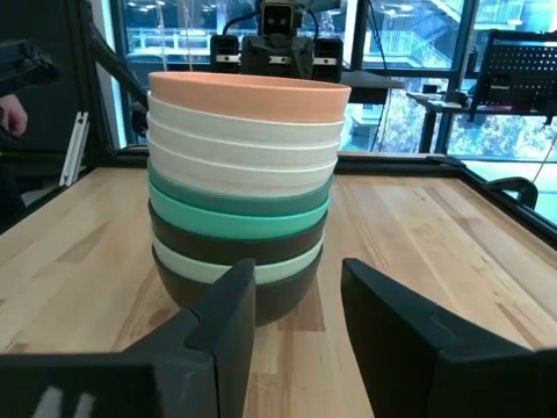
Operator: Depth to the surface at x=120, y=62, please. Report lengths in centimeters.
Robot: It's 69.7 centimeters away.
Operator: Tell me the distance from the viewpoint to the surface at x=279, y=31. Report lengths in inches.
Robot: Around 21.4 inches.
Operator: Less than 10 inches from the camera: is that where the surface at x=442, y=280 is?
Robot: no
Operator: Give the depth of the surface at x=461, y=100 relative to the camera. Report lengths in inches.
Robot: 94.3 inches from the camera.
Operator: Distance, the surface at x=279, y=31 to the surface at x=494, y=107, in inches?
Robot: Straight line: 81.8 inches.
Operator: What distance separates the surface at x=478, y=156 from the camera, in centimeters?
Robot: Estimated at 383.2 centimeters.
